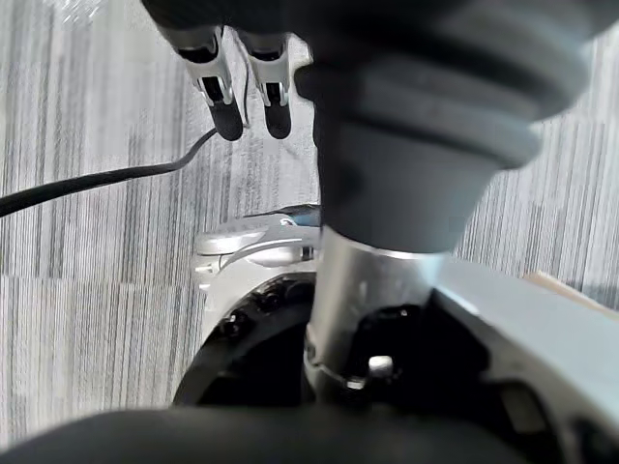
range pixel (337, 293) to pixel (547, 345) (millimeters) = 42
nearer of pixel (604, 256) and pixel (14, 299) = pixel (14, 299)
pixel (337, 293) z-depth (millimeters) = 69
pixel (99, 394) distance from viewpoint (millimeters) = 650
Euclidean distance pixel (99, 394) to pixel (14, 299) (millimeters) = 272
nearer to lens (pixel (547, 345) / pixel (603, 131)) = pixel (547, 345)
